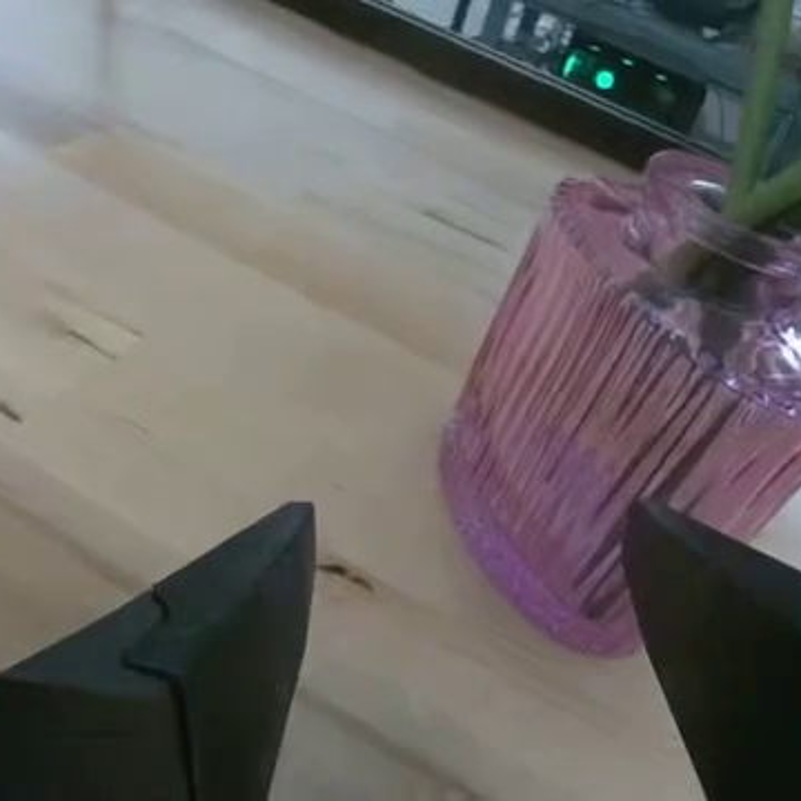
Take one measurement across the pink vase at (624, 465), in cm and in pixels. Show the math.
Actual size ≈ 7.7 cm
Edge pixels: (538, 625), (749, 233)
Size in the image = √((749 - 538)² + (625 - 233)²) = 445 px
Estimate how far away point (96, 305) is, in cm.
17.3
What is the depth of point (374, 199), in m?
0.257
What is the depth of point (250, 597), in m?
0.075
